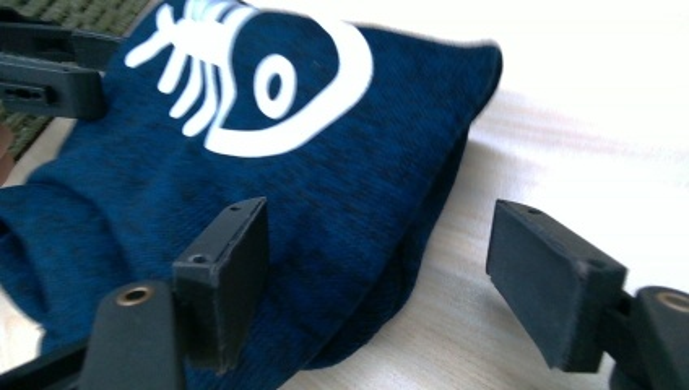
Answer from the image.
The spot at (169, 129) vs the garment seen at (268, 186), which is nearer the lens?
garment seen at (268, 186)
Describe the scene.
A dark blue piece of fabric with a white fish-skeleton print lies on a pale, wood-look surface. Black gripper jaws reach in from the bottom of the picture, and another black gripper-like part is at the upper left. A bit of greenish textured material shows in the top left corner.
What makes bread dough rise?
Usually yeast.
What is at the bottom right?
It is a black gripper finger.
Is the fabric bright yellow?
No, it's dark blue.
What's the depth of the spot at (603, 298) in this frame? Report lengths in m. Digits only.
0.062
